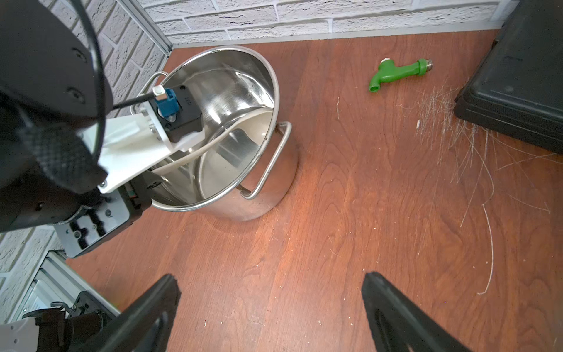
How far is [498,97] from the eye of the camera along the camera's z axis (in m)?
0.275

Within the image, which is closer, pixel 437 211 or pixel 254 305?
pixel 437 211

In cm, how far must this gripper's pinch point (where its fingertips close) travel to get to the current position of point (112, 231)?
15.2

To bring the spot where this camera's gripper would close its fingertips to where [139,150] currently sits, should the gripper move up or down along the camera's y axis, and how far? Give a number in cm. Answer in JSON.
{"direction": "up", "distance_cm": 6.7}

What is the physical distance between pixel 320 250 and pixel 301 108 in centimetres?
28.3

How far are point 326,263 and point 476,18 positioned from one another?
527 millimetres

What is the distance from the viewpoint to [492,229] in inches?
10.98

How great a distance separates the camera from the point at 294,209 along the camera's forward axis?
1.241ft

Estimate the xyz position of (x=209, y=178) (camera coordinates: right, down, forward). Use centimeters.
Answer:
(-14.6, 1.1, 46.1)

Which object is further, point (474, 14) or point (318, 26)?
point (318, 26)

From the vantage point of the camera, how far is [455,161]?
1.048ft

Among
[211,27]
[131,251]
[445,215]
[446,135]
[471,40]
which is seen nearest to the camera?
[445,215]

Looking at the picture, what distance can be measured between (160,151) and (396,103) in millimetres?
413

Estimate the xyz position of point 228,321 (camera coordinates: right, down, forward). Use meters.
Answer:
(-0.078, 0.245, 0.351)

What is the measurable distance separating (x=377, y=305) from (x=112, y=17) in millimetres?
883

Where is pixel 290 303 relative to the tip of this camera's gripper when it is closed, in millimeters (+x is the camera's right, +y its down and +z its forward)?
(30, 152, 234)

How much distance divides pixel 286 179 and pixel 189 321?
0.308 metres

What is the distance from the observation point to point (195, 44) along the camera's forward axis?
0.696 meters

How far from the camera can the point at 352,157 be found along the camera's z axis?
0.376m

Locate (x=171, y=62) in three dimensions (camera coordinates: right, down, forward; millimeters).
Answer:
(-355, -364, 700)

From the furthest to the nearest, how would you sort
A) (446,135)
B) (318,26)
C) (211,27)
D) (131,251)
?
(211,27), (318,26), (131,251), (446,135)

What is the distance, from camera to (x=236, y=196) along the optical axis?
0.904ft

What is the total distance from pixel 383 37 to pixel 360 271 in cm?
46.0

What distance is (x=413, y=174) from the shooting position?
0.333 metres

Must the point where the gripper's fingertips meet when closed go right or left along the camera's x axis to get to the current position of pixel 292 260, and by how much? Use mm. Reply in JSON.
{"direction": "right", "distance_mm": 35}

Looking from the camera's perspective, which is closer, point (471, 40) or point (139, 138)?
point (139, 138)

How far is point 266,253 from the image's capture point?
0.369m
